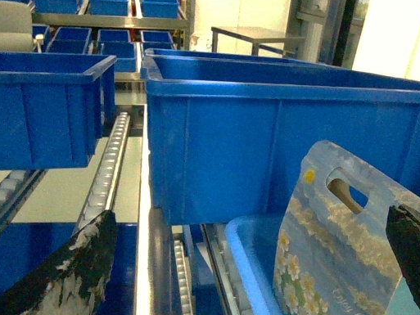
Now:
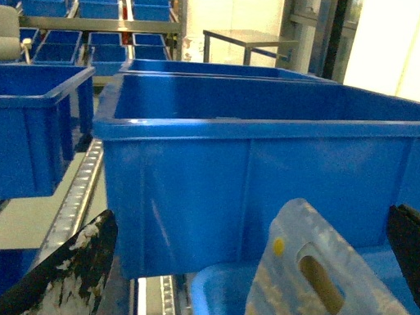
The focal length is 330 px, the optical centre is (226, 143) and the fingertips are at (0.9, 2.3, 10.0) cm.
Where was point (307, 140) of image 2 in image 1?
[325, 103]
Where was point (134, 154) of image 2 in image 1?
[180, 109]
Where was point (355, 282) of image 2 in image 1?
[376, 186]
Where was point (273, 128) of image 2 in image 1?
[298, 90]
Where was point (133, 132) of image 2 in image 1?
[181, 89]
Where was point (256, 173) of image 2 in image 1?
[282, 132]
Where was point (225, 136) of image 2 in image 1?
[258, 96]
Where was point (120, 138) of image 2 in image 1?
[169, 94]
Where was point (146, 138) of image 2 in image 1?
[192, 95]
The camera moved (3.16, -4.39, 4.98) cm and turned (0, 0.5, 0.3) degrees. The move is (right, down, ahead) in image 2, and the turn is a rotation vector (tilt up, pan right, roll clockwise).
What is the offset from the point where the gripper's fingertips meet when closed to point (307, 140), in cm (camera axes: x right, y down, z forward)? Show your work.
In image 1: (325, 103)
Lens distortion: small
Corrected for the turn = (325, 103) rotated by (0, -0.5, -0.3) degrees = (322, 103)
Shift in y = 103 - 140 = -37 px
Pixels from centre = 103 - 143 = -40 px
Depth = (focal length × move down - pixels from centre × move ahead) / shift = (330 × (-4.39) - (-40) × 4.98) / (-37) = (-1448.7 - (-199.2)) / (-37) = -1249.5 / (-37) = 33.8 cm
Right of the camera = (x - centre x) × depth / focal length = (307 - 226) × 33.8 / 330 = 8.3 cm
Down from the camera = (y - centre y) × depth / focal length = (140 - 143) × 33.8 / 330 = -0.3 cm
Offset = (right, down, depth) - fingertips = (8.3, -0.3, 33.8) - (0.9, 2.3, 10.0) = (7.4, -2.6, 23.8) cm
Between the fingers? no
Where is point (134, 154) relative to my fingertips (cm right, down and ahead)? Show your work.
In image 1: (180, 109)
Lens distortion: small
Corrected for the turn = (180, 109) rotated by (0, -0.5, -0.3) degrees = (177, 109)
Shift in y = 109 - 154 = -45 px
Pixels from centre = 109 - 143 = -34 px
Depth = (focal length × move down - pixels from centre × move ahead) / shift = (330 × (-4.39) - (-34) × 4.98) / (-45) = (-1448.7 - (-169.32)) / (-45) = -1279.38 / (-45) = 28.4 cm
Right of the camera = (x - centre x) × depth / focal length = (134 - 226) × 28.4 / 330 = -7.9 cm
Down from the camera = (y - centre y) × depth / focal length = (154 - 143) × 28.4 / 330 = 0.9 cm
Offset = (right, down, depth) - fingertips = (-7.9, 0.9, 28.4) - (0.9, 2.3, 10.0) = (-8.8, -1.4, 18.4) cm
Between the fingers? no
